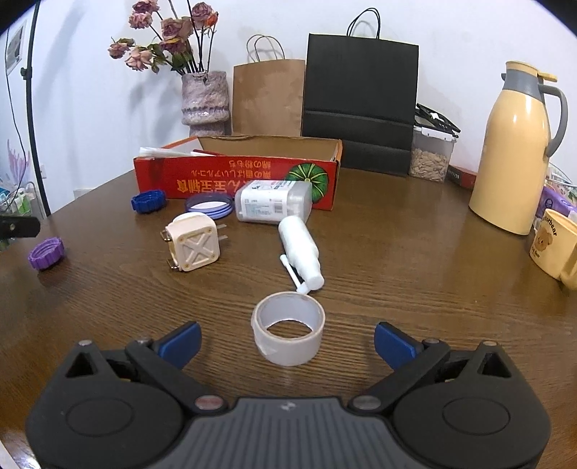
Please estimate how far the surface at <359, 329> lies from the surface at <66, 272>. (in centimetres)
31.1
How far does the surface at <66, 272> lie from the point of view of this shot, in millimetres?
228
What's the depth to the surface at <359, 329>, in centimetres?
18.7
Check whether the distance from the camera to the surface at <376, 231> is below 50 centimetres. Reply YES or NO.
YES
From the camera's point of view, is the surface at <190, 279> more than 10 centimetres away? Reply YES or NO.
YES
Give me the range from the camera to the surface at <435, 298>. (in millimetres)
216
